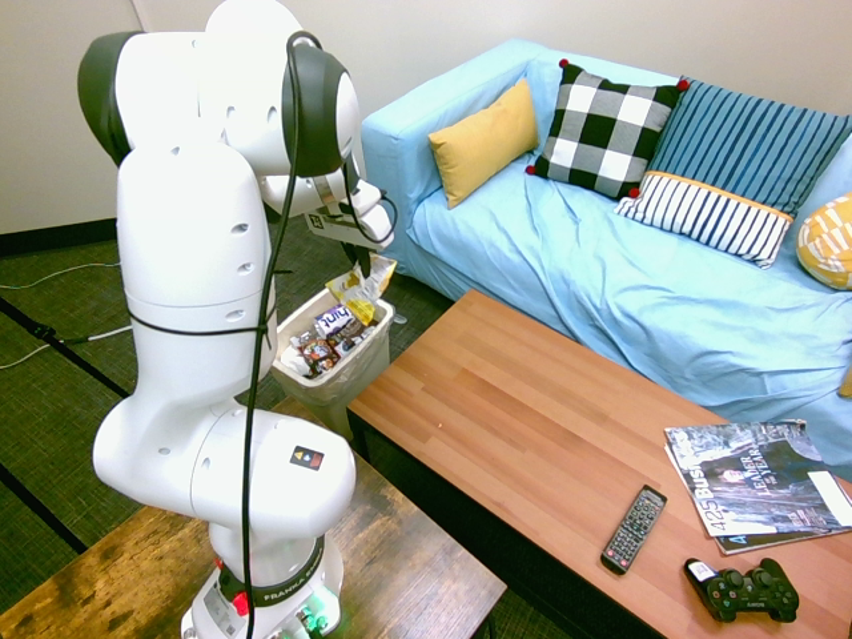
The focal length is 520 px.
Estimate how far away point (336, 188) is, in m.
0.789
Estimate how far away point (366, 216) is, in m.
0.898
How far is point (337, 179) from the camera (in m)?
0.781
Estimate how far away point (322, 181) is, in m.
0.778
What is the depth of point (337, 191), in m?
0.793
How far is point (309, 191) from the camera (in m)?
0.782
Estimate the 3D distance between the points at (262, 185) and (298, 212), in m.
0.100
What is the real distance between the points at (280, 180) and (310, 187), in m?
0.045
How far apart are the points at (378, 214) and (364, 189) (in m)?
0.051
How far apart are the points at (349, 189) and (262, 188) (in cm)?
13.5
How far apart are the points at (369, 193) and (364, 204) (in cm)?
2.9
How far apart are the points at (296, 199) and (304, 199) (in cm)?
1.2
